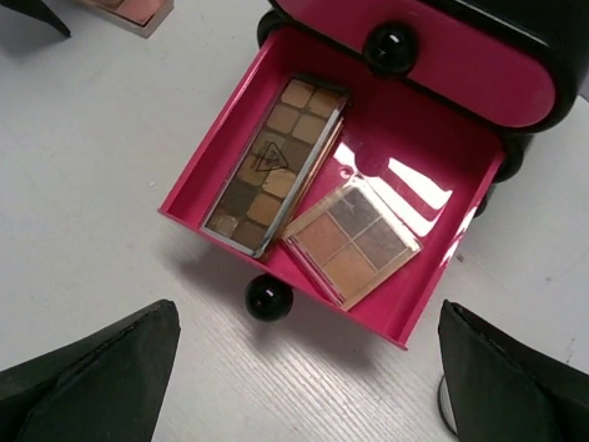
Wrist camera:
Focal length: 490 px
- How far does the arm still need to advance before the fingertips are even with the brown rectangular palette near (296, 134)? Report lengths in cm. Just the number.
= 19.1
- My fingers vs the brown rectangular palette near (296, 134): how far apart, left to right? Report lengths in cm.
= left by 1.7
